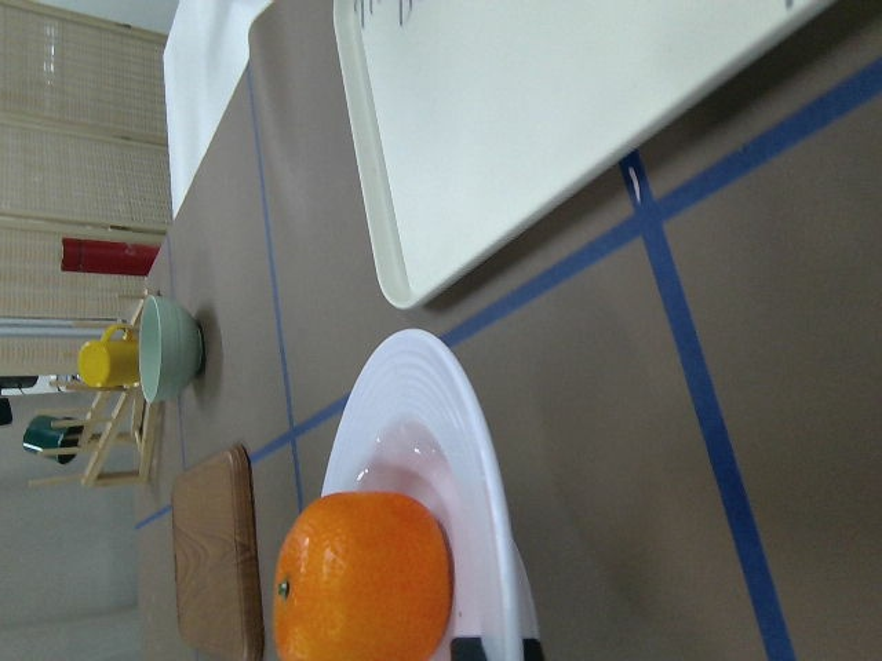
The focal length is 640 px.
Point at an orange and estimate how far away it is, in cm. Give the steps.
Pixel: (363, 570)
Edges: (276, 576), (451, 576)
Apparent size = 451 - 276 = 175 px
Real size ≈ 5.4 cm
Depth = focal length * real size / apparent size = 640 * 5.4 / 175 = 19.7 cm
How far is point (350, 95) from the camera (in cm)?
44.9
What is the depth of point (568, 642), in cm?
28.9
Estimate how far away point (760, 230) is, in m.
0.219
